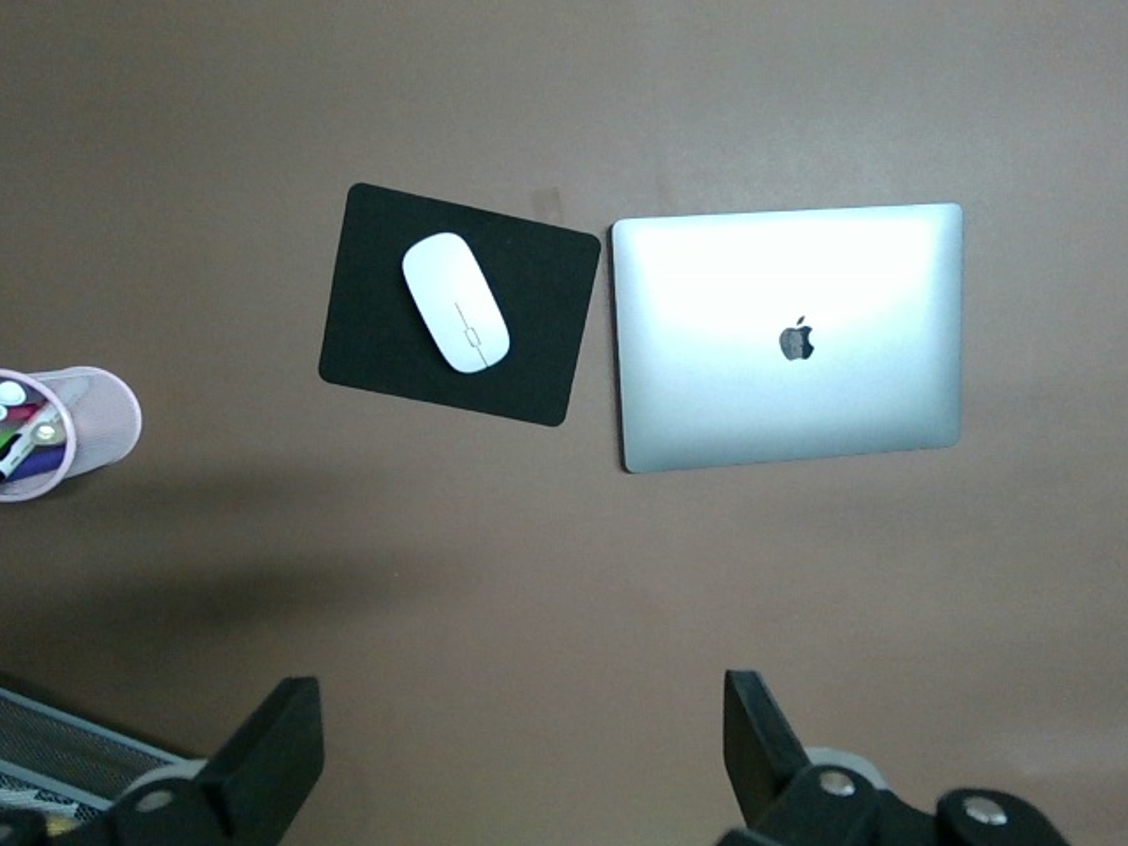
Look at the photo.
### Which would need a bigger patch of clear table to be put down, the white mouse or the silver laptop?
the silver laptop

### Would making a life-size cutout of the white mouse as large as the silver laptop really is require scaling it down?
no

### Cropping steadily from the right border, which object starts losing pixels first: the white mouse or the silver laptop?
the silver laptop

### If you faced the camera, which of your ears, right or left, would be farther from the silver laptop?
right

